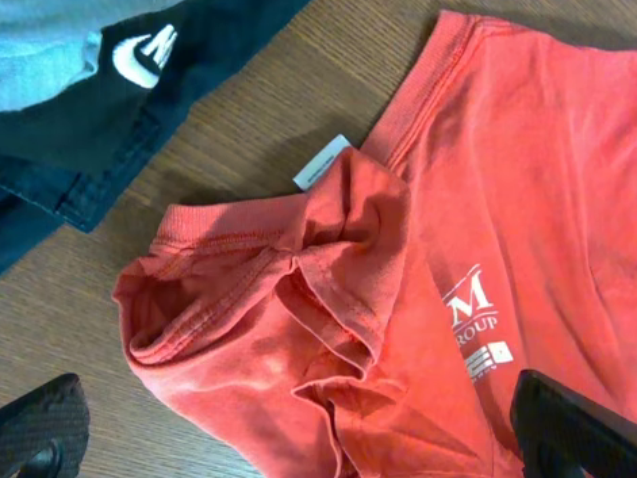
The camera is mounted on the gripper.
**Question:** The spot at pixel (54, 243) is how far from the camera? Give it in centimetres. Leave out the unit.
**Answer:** 18.3

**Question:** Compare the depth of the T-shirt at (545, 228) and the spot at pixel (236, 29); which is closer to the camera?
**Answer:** spot at pixel (236, 29)

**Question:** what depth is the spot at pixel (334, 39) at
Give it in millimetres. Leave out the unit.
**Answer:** 209

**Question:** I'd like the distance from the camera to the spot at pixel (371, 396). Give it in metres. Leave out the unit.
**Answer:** 0.234

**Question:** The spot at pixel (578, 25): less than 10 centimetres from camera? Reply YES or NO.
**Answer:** NO

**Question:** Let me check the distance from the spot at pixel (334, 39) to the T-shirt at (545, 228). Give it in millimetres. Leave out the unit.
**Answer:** 164

